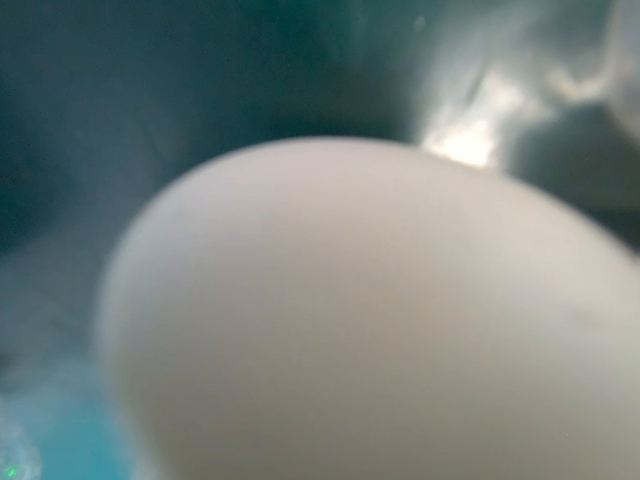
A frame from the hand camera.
depth to the spot at (161, 471) = 6 cm
Euclidean distance the spot at (187, 454) to the spot at (221, 454) = 1 cm
depth of the spot at (221, 454) = 4 cm
the spot at (211, 462) distance to camera = 4 cm
the spot at (462, 450) depth = 4 cm
